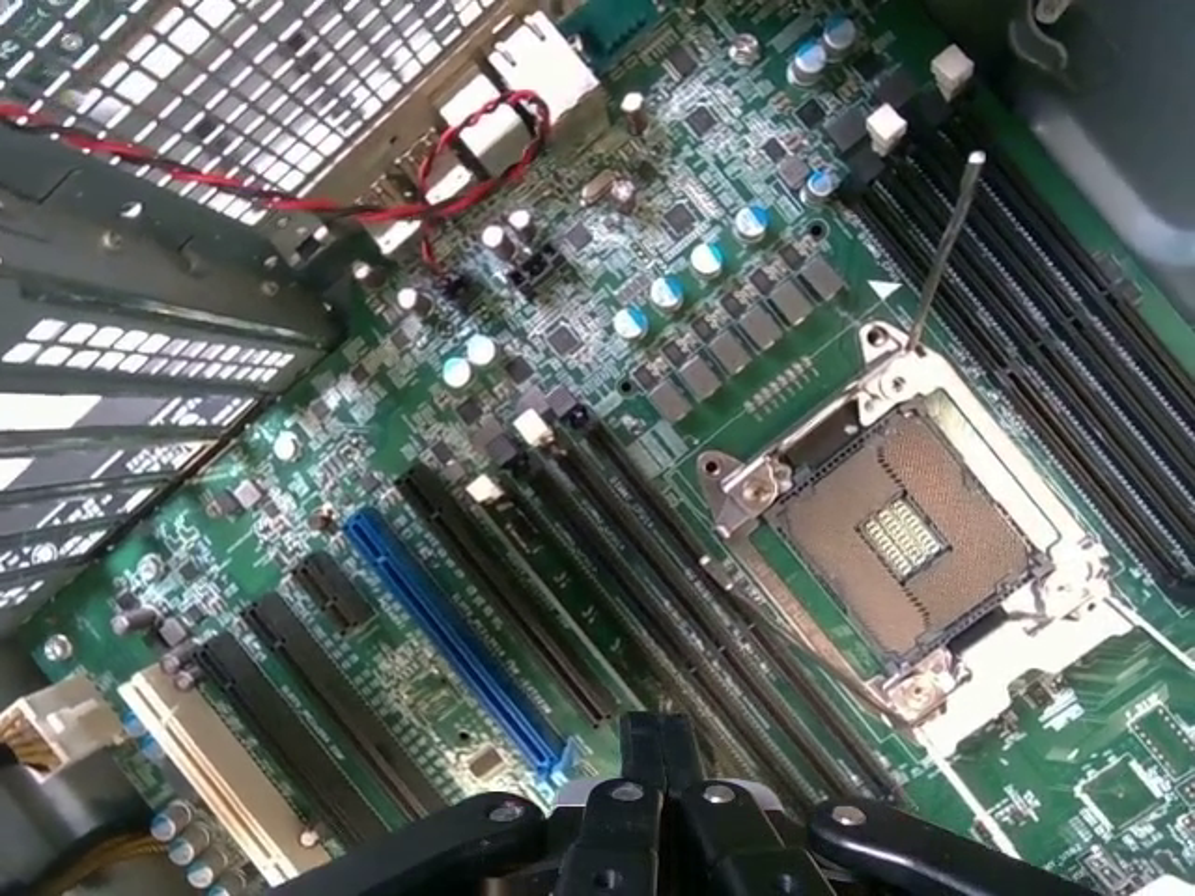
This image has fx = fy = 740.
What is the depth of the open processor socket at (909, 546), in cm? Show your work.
Real size ≈ 6.3 cm
Endpoints: (841, 603), (1024, 452)
Size in the image = √((1024 − 841)² + (603 − 452)²) = 237 px
Distance = focal length × real size ÷ size in the image = 740 × 6.3 ÷ 237 = 19.7 cm
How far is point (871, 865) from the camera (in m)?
0.086
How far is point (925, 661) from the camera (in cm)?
20.0
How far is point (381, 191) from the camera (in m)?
0.194
